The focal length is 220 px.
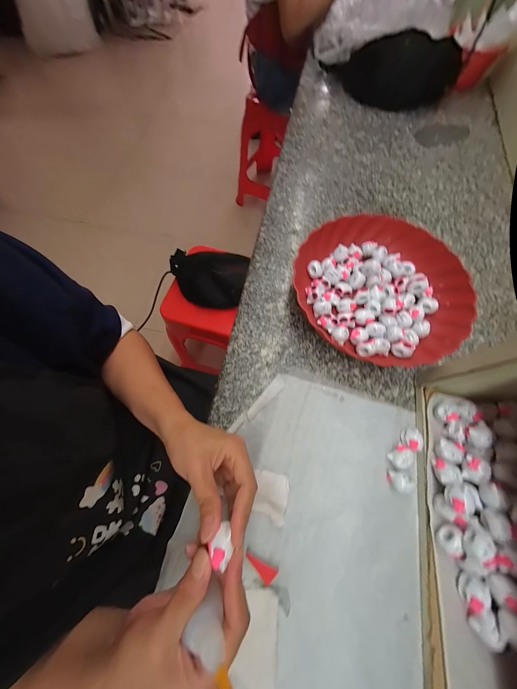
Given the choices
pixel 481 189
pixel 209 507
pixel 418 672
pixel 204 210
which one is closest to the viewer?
pixel 209 507

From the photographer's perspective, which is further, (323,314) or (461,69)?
(461,69)

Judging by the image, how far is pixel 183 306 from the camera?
650 millimetres

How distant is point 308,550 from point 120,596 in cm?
19.2

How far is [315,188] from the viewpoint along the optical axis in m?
0.453

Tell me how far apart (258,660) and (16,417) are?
290mm

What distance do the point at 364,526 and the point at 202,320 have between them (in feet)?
1.777

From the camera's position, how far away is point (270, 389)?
0.291m

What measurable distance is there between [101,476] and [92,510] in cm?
3.0

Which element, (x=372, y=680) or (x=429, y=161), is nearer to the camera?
(x=372, y=680)

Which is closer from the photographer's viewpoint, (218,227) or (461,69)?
(461,69)

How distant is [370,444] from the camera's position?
10.73 inches

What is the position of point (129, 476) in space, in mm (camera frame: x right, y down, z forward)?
(-156, 160, 270)

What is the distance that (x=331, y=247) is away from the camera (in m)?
0.364

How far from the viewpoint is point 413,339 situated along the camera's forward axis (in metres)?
0.306

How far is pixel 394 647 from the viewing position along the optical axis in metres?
0.208

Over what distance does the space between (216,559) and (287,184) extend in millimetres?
576

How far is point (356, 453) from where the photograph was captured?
0.886ft

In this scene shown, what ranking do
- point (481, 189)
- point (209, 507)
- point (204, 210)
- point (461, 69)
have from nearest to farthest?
point (209, 507) → point (481, 189) → point (461, 69) → point (204, 210)

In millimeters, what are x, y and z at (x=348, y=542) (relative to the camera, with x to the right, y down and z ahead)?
(98, 215, 242)

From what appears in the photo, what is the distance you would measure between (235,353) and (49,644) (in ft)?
0.962

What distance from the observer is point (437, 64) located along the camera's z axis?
21.08 inches

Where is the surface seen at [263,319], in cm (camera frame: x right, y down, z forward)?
(0.8, -3.7, 33.7)
